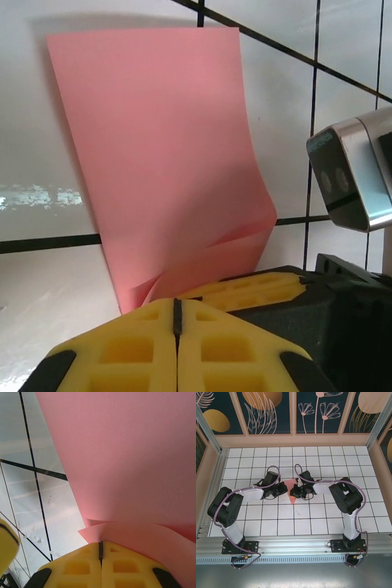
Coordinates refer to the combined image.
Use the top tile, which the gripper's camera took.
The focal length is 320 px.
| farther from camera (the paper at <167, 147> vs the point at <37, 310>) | The paper at <167, 147>. |
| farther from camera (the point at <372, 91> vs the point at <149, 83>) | The point at <372, 91>. |
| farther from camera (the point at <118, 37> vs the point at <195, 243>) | The point at <195, 243>. |
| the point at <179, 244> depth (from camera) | 14.5 cm. |
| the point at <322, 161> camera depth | 13.8 cm. |
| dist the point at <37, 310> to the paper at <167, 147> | 7.9 cm. |
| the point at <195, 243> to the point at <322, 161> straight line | 6.6 cm. |
